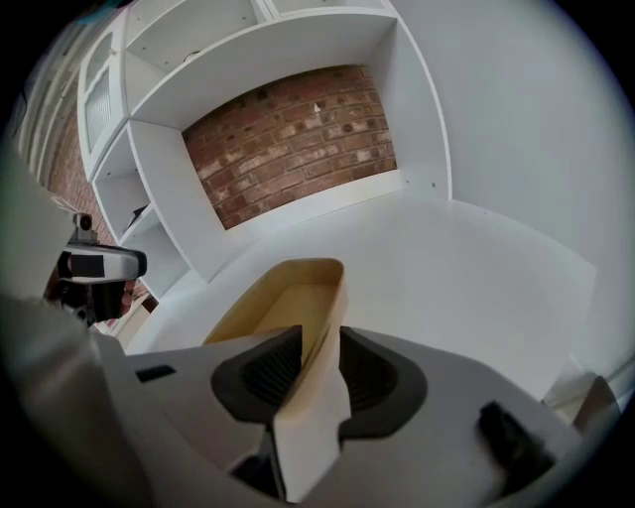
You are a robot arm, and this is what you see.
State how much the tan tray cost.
Can't tell from the photo.
Depth order question: does the spot at (375, 183) come after the spot at (195, 319) going away from the camera?
Yes.
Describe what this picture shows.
A gripper with black fingertips holds a tan tray-like container over a white desk surface, with white shelving and a brick wall behind it.
How far back from the lens is the brick wall located at (287, 139)? I need it in centimeters. Round it. Write numbers in words.
Forty-seven centimetres.
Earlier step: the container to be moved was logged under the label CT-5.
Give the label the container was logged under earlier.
CT-5
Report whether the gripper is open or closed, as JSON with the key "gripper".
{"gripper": "closed"}
